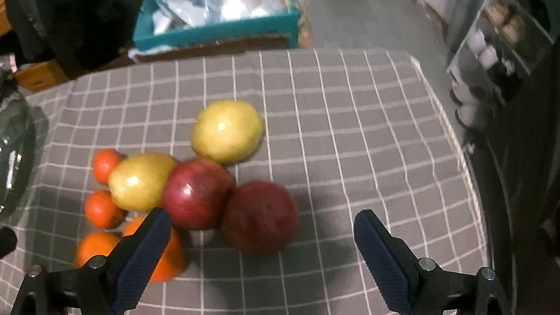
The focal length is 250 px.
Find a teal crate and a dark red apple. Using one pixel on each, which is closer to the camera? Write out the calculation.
Teal crate: at (285, 25), depth: about 46.0 cm
Dark red apple: at (260, 221), depth: about 19.8 cm
Compare the depths: 19.8 < 46.0
Closer to the camera: dark red apple
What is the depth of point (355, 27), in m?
1.024
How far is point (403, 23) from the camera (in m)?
1.078
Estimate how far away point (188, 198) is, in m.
0.202
